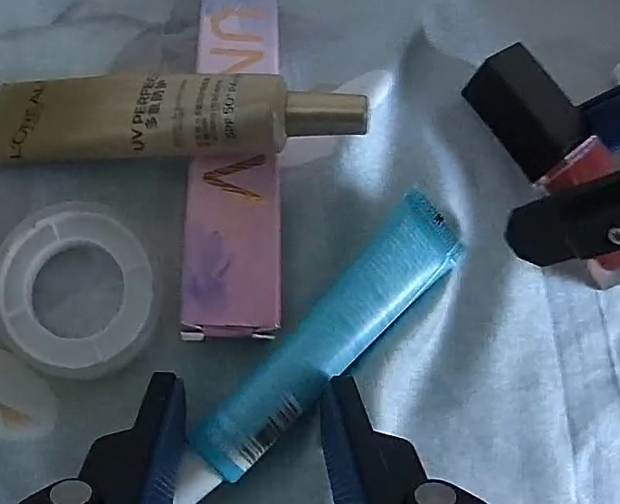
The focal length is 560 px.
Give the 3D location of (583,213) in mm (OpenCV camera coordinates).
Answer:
(73, -11, 136)

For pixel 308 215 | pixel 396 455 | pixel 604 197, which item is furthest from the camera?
pixel 308 215

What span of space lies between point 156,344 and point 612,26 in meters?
0.254

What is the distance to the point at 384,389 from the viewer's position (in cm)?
15.0

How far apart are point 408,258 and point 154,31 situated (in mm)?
117

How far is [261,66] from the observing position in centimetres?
18.2

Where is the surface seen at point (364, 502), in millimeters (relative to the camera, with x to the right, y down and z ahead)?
(9, 38, 79)

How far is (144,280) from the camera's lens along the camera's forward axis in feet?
0.493

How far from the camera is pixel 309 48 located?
192 millimetres

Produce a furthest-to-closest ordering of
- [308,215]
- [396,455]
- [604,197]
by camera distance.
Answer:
[308,215] → [604,197] → [396,455]

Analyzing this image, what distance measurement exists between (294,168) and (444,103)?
6.1cm

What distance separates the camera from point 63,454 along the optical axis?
13.3cm

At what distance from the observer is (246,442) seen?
0.125 meters

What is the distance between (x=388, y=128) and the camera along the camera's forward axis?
0.601 feet

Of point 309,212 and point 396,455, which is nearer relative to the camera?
point 396,455

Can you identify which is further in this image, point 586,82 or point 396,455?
point 586,82

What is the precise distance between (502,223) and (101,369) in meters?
0.132

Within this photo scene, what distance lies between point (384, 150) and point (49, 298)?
114mm

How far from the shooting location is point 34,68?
0.167m

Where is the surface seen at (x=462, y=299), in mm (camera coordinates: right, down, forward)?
(47, 14, 166)

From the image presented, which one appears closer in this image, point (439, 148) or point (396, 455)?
point (396, 455)

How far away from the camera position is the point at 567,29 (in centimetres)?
22.4
